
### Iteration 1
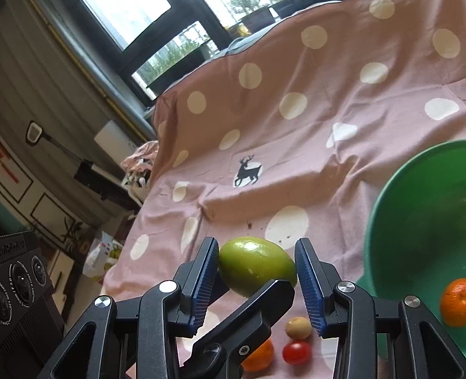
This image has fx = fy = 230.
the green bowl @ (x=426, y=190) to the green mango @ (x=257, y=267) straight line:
196 mm
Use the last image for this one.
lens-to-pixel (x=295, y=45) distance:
465 mm
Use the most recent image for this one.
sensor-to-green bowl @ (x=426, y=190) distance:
172 mm

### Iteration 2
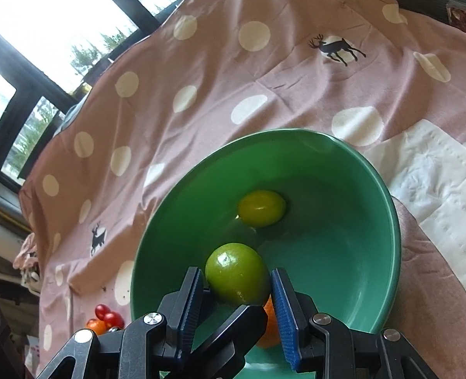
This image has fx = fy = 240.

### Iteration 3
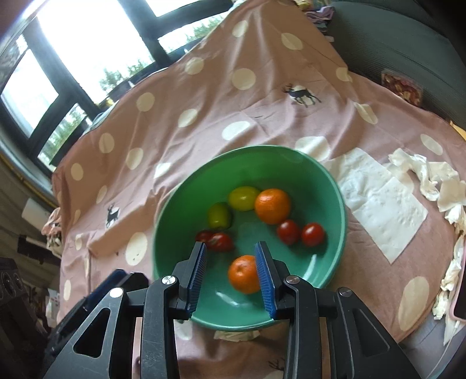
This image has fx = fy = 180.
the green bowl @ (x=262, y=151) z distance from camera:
215 mm
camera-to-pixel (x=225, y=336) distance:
147 mm
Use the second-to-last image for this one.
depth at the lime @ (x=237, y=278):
107 mm
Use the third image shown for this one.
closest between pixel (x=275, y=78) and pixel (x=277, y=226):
pixel (x=277, y=226)
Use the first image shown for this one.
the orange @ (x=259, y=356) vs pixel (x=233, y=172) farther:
pixel (x=233, y=172)
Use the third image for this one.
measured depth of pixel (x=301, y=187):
208 mm
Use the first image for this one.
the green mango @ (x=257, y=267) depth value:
114 mm
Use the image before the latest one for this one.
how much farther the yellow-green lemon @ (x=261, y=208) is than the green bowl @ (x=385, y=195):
111 mm
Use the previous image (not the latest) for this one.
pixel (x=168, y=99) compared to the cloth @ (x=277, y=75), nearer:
the cloth @ (x=277, y=75)
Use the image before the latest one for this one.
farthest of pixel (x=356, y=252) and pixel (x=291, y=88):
pixel (x=291, y=88)
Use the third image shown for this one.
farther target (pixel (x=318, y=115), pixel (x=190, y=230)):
pixel (x=318, y=115)
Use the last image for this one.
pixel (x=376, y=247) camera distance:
158 mm
